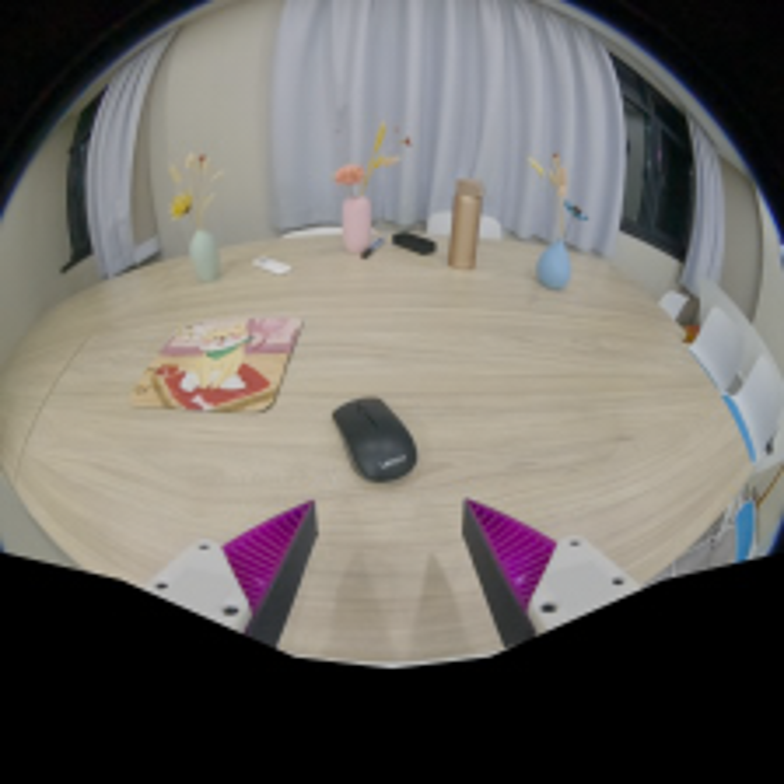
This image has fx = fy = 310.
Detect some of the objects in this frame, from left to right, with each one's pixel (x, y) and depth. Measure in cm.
1. white plastic object: [201, 579]; 7.0 cm
2. light green vase: [204, 253]; 55.1 cm
3. cartoon mouse pad: [222, 365]; 38.8 cm
4. white plastic object: [267, 264]; 65.5 cm
5. pink vase: [355, 208]; 62.5 cm
6. black computer mouse: [376, 442]; 27.3 cm
7. black case: [407, 239]; 74.1 cm
8. white chair: [439, 222]; 113.8 cm
9. gold metal bottle: [463, 239]; 61.2 cm
10. blue vase: [554, 264]; 57.4 cm
11. white plastic object: [579, 579]; 7.0 cm

